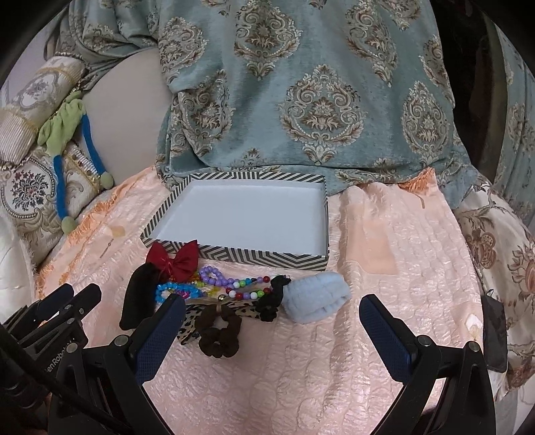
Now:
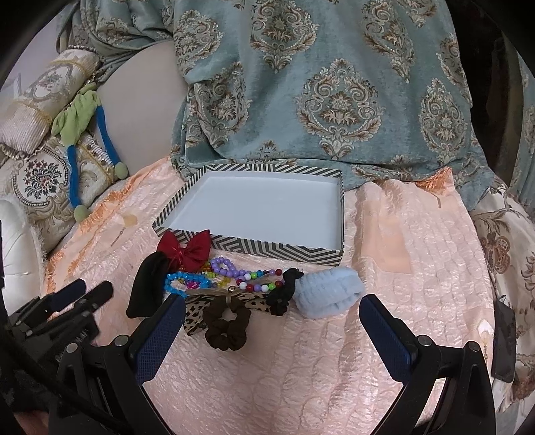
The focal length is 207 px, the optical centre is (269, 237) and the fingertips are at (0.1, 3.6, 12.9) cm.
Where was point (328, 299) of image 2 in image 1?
[315, 303]
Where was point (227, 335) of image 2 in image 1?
[220, 343]
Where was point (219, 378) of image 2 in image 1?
[215, 385]
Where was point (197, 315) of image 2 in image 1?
[189, 324]
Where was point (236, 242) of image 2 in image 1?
[223, 251]
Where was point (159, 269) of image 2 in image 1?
[149, 280]
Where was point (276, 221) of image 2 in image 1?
[261, 228]
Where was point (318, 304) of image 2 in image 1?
[306, 309]
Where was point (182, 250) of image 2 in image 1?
[171, 261]
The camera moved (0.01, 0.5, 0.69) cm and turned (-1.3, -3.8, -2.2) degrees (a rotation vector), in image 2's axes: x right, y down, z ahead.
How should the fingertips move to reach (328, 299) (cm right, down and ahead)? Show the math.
In image 1: (315, 303)
Lens distortion: small
Corrected for the turn = (315, 303) rotated by (1.3, 3.8, 2.2) degrees = (327, 301)
Disparity in y = 301 - 299 = 2 px, too small to triangulate
Depth ~ 21.1 cm
Right of the camera ~ 6.4 cm
Down from the camera ~ 6.7 cm
From the fingertips = (right, down, depth) - fingertips = (6.4, 6.7, 21.1) - (0.1, 3.6, 12.9) = (6.3, 3.1, 8.2) cm
Between the fingers? no
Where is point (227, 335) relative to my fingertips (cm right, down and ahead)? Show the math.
In image 1: (220, 343)
Lens distortion: too large to triangulate
Depth ~ 19.6 cm
Right of the camera ~ -4.4 cm
Down from the camera ~ 10.3 cm
From the fingertips = (right, down, depth) - fingertips = (-4.4, 10.3, 19.6) - (0.1, 3.6, 12.9) = (-4.5, 6.7, 6.7) cm
Between the fingers? no
